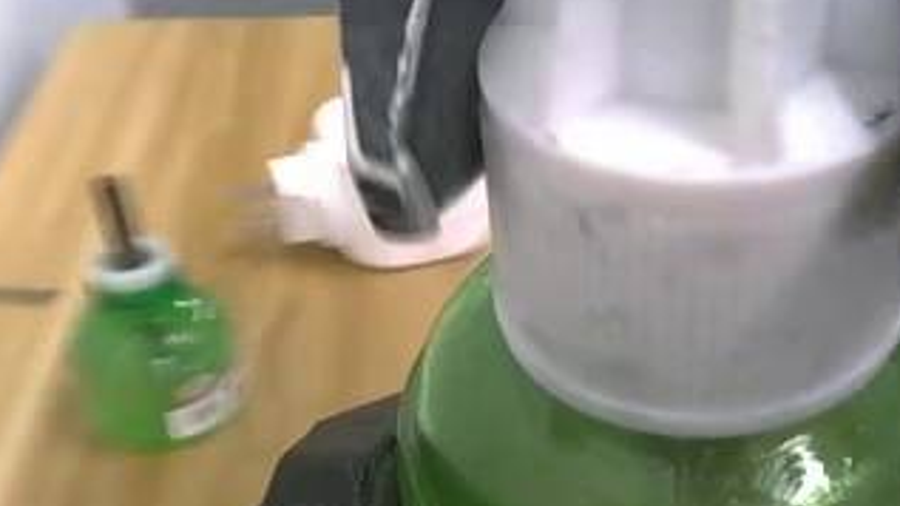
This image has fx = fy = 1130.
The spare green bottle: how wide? 38 mm
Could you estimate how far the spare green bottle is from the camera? 311 mm
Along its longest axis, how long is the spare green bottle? 80 mm
